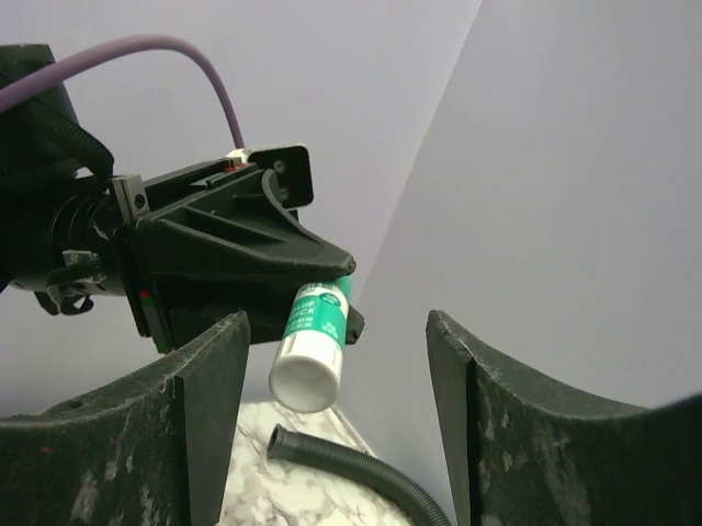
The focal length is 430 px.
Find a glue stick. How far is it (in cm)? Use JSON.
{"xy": [305, 369], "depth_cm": 11.1}
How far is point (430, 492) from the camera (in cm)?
71.9
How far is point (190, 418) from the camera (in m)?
0.096
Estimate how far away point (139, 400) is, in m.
0.077
